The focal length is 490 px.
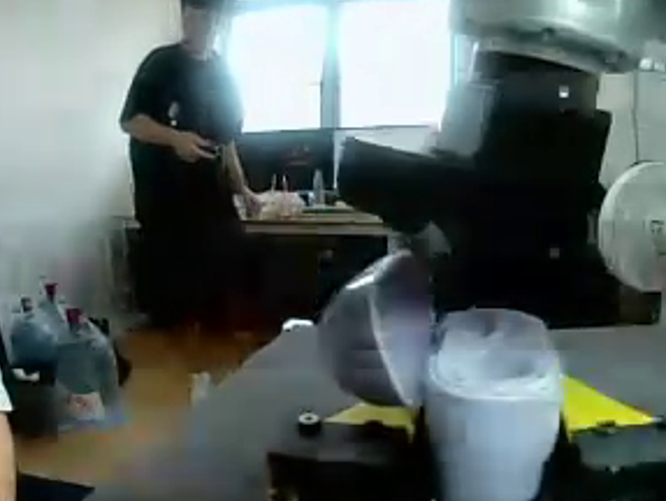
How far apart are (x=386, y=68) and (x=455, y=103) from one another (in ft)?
9.376

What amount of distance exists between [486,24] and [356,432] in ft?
0.525

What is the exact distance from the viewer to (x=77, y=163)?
7.991 ft

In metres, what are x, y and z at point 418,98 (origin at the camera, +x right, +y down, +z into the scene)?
(0.495, -0.912, 2.809)

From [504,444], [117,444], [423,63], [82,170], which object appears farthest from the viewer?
[423,63]

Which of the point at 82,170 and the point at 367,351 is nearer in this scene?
the point at 367,351

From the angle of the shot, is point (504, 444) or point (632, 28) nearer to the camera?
point (504, 444)

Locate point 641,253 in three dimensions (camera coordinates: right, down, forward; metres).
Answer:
(0.731, 0.023, 1.005)

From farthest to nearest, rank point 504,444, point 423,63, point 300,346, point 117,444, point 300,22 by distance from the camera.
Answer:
point 300,22, point 423,63, point 117,444, point 300,346, point 504,444

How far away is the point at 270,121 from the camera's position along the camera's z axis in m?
3.182

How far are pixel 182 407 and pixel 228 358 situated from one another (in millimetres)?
564

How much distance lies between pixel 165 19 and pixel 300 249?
1.794 metres

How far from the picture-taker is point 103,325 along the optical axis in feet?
7.185

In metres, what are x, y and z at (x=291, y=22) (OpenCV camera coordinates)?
(-0.351, -1.477, 3.007)

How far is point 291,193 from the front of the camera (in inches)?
94.43

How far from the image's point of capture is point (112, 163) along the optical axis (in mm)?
2688

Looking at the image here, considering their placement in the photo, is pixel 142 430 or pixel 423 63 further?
pixel 423 63

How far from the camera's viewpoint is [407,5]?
272.8 cm

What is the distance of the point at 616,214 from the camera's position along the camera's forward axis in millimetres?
1009

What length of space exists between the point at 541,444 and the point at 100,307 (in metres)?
2.942

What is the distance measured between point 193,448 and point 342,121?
2781 millimetres

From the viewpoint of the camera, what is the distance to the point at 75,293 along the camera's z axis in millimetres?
2459

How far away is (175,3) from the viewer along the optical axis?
9.828ft
